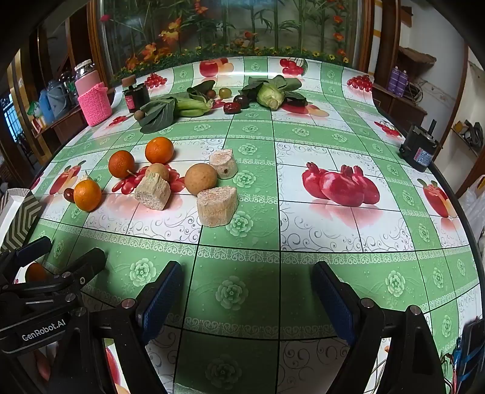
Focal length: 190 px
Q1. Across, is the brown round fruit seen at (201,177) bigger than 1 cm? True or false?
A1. True

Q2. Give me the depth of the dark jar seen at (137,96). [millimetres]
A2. 299 mm

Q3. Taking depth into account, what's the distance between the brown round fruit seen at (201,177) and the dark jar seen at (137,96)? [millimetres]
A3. 344 mm

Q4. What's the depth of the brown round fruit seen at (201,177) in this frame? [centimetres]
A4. 14.2 cm

